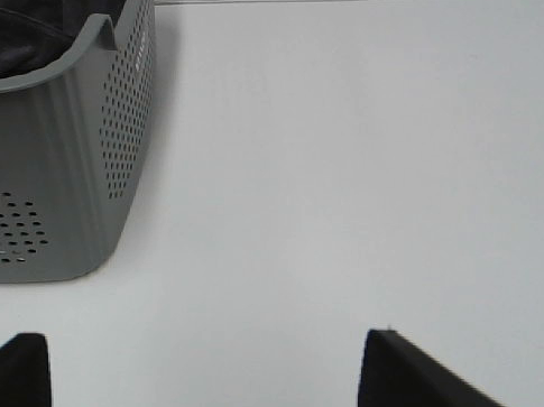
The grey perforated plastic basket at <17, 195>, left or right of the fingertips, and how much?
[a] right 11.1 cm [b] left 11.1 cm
b
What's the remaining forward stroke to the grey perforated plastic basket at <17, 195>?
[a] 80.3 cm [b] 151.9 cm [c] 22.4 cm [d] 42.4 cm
c
